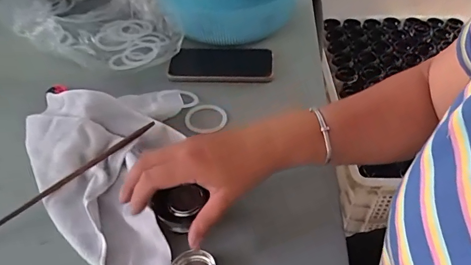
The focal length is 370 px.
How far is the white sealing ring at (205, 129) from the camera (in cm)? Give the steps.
Edges: (184, 119), (228, 119)
Physical size ≈ 6.3 cm
Size in the image = 228 − 184 = 44 px
Distance = focal length × physical size / size in the image = 370 × 6.3 / 44 = 53.0 cm
